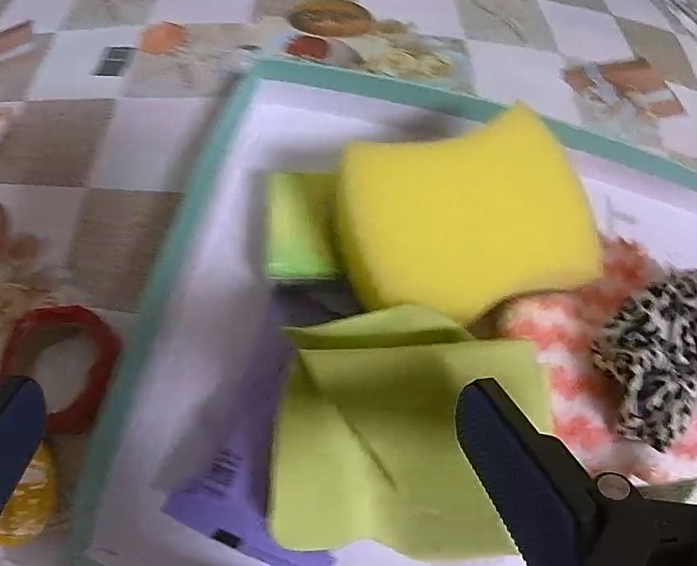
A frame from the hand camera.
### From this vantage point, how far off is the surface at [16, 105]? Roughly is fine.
about 238 millimetres

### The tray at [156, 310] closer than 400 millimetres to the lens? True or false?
true

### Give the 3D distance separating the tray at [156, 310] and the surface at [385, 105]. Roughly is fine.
about 145 millimetres

